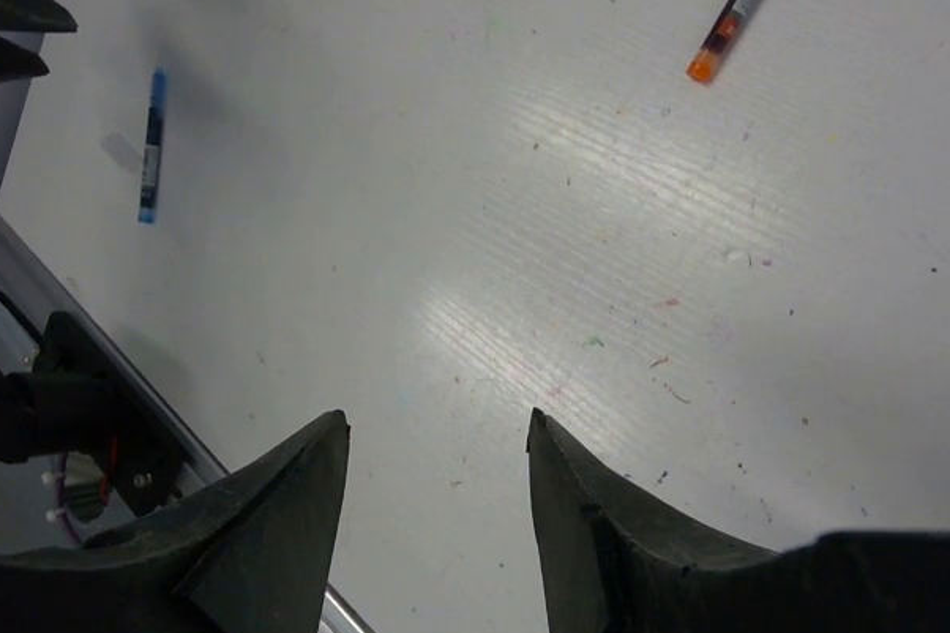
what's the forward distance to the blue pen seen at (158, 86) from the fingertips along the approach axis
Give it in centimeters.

36.7 cm

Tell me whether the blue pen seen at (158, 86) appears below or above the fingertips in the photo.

above

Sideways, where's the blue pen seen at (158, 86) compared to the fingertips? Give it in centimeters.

left: 22.3 cm

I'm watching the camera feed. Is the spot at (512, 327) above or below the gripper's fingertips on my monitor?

above

